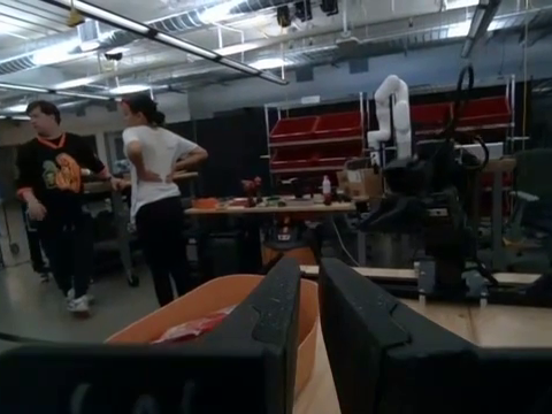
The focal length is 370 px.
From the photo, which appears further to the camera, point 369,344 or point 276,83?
point 276,83

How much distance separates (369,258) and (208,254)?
4.865 ft

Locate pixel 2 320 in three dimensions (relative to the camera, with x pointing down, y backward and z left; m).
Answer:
(0.938, -3.061, 2.259)

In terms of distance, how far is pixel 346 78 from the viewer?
534.4 cm

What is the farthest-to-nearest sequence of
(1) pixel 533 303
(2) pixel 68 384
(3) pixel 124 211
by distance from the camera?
(3) pixel 124 211
(1) pixel 533 303
(2) pixel 68 384

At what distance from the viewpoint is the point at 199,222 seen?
141.17 inches

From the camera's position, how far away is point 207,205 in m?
3.624

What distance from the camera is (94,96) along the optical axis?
19.010 ft

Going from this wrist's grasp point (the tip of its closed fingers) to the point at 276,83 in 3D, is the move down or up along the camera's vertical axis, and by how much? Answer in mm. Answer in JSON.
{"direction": "up", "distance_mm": 1868}

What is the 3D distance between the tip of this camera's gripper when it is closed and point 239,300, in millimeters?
517

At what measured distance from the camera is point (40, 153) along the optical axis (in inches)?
116.29

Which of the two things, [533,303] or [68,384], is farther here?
[533,303]

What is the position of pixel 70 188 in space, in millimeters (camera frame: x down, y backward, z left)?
(-155, -3044, 1677)

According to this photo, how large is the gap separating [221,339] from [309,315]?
51.9 cm

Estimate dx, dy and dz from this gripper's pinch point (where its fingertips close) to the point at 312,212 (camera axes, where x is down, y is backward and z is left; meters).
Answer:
(0.023, -2.949, -0.287)

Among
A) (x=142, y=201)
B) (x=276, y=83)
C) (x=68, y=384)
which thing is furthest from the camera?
(x=276, y=83)

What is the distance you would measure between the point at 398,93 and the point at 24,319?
11.375 ft

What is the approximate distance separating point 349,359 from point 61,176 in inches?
134.16

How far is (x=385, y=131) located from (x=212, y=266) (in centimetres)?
186.7

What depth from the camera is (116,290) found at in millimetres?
3582

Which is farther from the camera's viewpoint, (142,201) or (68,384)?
(142,201)

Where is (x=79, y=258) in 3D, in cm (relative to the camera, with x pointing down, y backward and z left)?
(43.8, -317.9, 167.6)

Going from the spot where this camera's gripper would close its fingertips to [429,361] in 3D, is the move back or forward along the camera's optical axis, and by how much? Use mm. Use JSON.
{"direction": "back", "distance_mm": 62}

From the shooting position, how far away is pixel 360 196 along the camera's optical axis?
3.186 meters

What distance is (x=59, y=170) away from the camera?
2.987m

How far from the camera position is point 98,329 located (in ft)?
8.998

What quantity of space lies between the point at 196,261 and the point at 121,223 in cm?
101.3
